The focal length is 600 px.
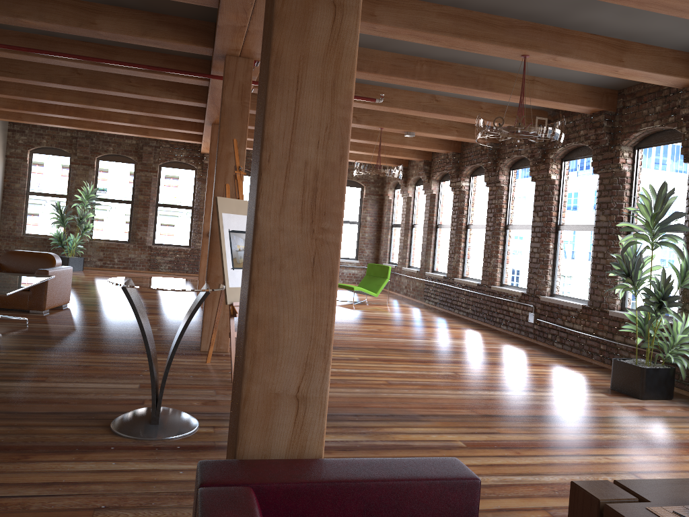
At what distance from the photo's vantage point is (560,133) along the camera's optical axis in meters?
5.26

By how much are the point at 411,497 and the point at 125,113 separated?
36.3 feet

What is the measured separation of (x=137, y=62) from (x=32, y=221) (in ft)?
28.6

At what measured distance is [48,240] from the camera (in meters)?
14.2

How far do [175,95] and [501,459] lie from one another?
711 cm

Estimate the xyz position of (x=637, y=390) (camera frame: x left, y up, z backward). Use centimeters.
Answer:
(-280, -153, -569)

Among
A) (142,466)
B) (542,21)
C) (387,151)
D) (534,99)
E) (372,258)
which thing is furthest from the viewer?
(372,258)

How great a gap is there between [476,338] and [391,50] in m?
4.31

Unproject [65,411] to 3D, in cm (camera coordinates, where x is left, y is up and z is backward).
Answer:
(184, -119, -394)

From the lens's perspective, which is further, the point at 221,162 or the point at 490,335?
the point at 490,335

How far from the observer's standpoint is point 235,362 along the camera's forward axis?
2.10m

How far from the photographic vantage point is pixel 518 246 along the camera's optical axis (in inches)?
381

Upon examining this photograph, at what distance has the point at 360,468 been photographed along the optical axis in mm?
1847

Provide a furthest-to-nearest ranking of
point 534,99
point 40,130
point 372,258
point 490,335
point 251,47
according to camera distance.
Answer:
point 372,258
point 40,130
point 490,335
point 534,99
point 251,47

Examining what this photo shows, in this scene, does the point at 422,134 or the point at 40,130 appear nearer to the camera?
the point at 422,134

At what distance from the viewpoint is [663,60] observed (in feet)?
18.9

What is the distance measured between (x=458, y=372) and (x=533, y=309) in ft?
9.98

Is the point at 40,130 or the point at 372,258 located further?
the point at 372,258

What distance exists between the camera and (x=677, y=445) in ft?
14.2

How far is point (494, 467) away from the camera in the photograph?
3.59 meters

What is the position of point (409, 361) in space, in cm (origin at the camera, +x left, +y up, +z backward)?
(-71, -143, -653)

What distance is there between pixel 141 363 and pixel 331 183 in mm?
4134

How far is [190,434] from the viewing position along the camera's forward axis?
3.71m
